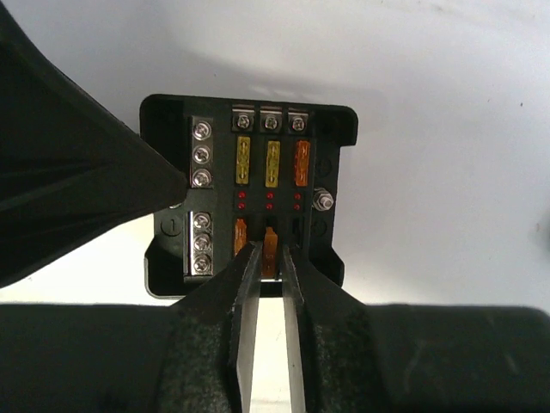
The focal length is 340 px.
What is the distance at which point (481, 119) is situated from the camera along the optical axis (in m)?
0.185

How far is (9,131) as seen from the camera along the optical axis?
8.1 cm

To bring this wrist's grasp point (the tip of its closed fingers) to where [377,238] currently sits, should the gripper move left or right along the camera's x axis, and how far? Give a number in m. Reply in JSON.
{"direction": "right", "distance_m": 0.062}

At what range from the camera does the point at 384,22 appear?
16.6 cm

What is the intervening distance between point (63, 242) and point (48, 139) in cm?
3.1

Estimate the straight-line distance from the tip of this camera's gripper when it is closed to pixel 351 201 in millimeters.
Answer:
62

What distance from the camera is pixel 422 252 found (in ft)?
0.645

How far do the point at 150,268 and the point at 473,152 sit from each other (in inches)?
7.05

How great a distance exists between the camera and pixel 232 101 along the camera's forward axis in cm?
13.6

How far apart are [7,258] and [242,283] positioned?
2.49 inches

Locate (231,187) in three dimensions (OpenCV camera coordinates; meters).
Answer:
(-0.020, -0.009, 0.144)

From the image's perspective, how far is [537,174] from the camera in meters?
0.197

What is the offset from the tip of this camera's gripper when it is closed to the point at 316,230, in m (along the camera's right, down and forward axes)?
(0.024, -0.008, 0.011)

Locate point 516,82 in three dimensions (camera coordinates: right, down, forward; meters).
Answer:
(0.131, -0.069, 0.183)

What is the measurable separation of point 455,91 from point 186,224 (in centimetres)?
15.6

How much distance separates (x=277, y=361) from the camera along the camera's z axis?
198 mm

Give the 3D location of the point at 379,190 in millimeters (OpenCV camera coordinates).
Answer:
(56, -10, 185)

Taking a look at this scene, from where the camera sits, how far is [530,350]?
31 mm

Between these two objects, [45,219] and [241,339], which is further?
[45,219]

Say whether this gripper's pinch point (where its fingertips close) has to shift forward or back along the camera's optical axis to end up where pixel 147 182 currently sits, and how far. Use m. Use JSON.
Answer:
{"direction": "back", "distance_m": 0.030}

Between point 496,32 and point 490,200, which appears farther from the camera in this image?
point 490,200

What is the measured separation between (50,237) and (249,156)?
7.6 centimetres

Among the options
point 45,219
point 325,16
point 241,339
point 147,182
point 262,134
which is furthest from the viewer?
point 325,16

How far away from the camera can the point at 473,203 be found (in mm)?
195

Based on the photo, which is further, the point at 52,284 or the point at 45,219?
the point at 52,284

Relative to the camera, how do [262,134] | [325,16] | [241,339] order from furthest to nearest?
[325,16] → [262,134] → [241,339]

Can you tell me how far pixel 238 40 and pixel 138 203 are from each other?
9.2 cm
